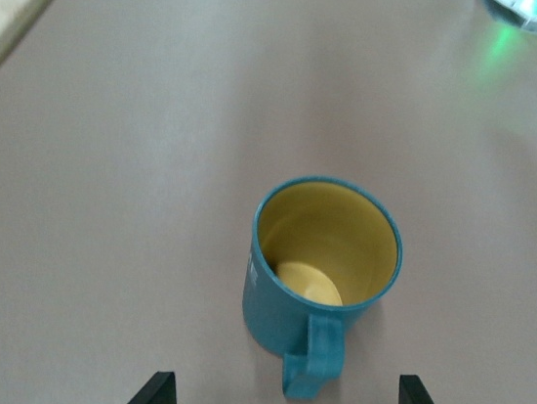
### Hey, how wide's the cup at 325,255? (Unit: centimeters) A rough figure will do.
Around 6 centimeters, I'd say.

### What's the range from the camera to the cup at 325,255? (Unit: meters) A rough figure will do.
I'd estimate 0.28 meters.

